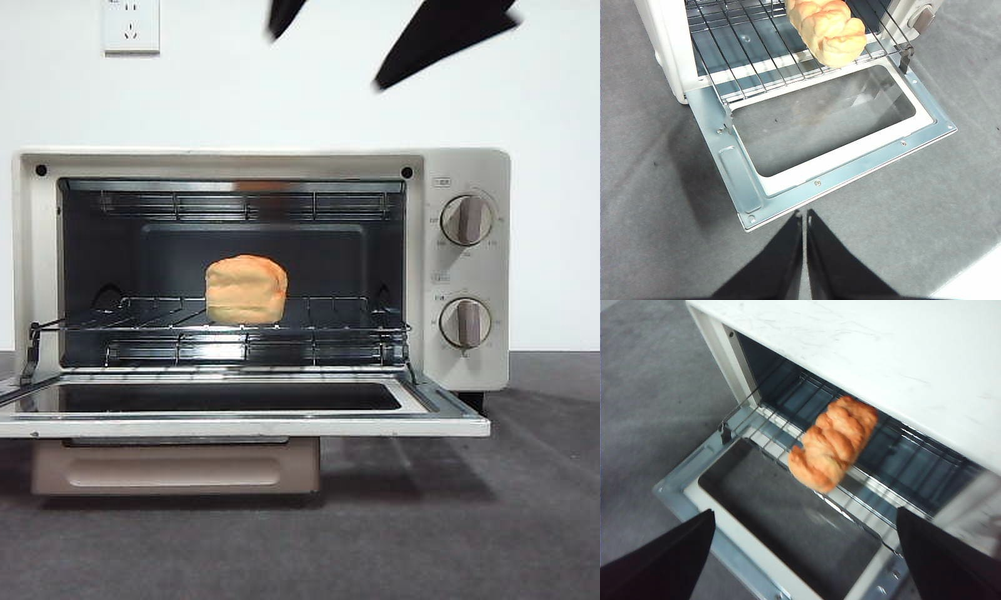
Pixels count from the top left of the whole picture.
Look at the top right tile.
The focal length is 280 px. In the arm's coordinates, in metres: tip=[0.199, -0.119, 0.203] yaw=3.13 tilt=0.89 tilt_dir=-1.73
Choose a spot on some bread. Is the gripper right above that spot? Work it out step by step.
Bread: pixel (829, 28)
Going straight down, the gripper lands at: (773, 265)
Offset right in the picture: about 0.037 m
Offset up in the picture: about 0.209 m
Picture right, in the arm's axes = (cos(yaw), sin(yaw)) = (cos(3.13), sin(3.13)) = (-1.000, 0.012)
Picture up, in the arm's axes = (-sin(yaw), cos(yaw)) = (-0.012, -1.000)
Move = offset right * picture right + offset up * picture up = 0.037 * (-1.000, 0.012) + 0.209 * (-0.012, -1.000) = (-0.040, -0.209) m
New position = tip + move = (0.199, -0.119) + (-0.040, -0.209) = (0.159, -0.328) m
Length of the move = sqrt((-0.040)^2 + (-0.209)^2) = 0.213 m
Lined up (within 0.02 m)? 0.213 >= 0.02, so no
